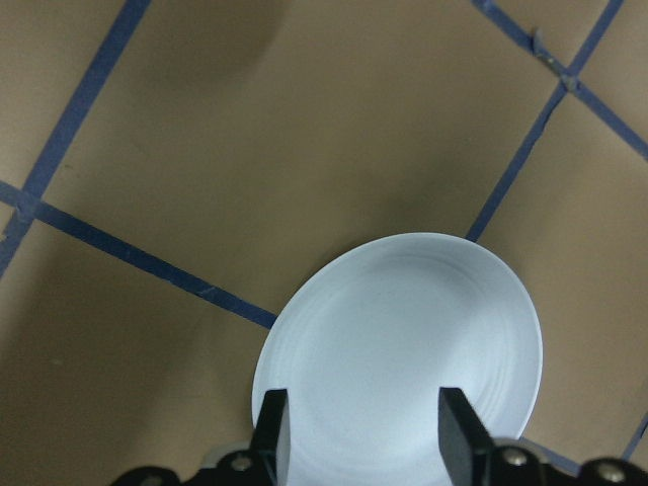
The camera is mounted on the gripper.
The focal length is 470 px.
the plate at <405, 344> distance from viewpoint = 34 centimeters
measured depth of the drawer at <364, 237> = No drawer in view
